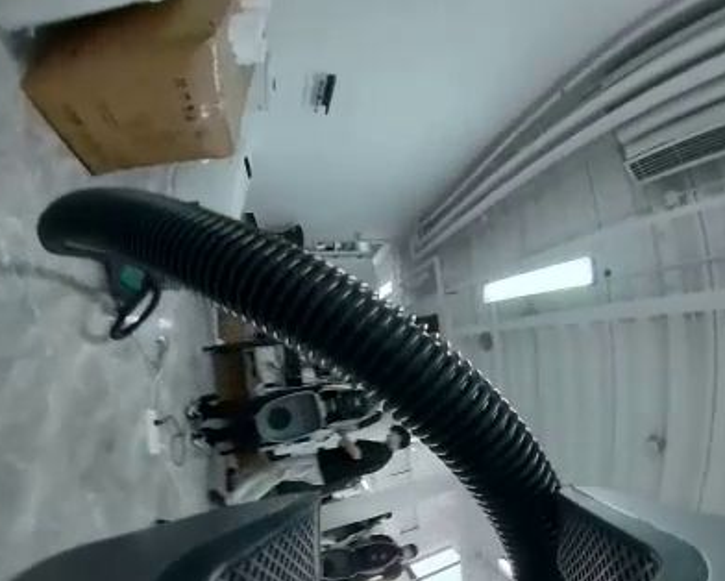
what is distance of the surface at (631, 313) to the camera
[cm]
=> 121.4 centimeters
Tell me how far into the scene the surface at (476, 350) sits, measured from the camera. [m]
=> 3.142 meters
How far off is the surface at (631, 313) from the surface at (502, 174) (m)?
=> 1.592 meters
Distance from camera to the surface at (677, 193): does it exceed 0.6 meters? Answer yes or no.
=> yes
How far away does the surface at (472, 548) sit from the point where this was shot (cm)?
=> 281.4 centimeters
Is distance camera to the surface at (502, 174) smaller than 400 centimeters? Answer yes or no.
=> yes
